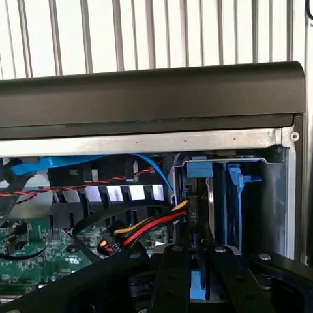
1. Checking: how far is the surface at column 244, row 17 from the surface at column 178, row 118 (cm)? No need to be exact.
approximately 23 centimeters
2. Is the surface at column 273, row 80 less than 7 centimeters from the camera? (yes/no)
no
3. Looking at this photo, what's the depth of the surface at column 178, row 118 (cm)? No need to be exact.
approximately 15 centimeters
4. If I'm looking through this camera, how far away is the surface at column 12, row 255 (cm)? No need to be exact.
approximately 35 centimeters
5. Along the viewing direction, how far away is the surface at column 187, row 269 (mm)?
approximately 90 millimeters
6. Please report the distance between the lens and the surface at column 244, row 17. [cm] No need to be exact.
approximately 30 centimeters
